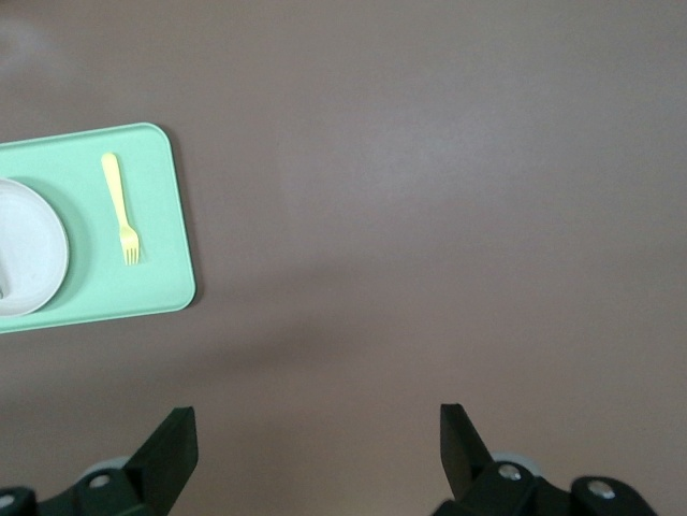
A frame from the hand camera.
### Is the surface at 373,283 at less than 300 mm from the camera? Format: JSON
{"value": false}

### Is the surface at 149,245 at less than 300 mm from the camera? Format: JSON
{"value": false}

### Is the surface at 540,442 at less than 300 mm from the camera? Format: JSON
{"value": false}

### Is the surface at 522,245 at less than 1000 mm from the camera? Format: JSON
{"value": true}

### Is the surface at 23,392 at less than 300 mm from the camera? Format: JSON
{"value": false}

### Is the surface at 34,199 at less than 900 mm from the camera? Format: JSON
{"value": true}

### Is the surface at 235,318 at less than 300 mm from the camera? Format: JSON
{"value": false}

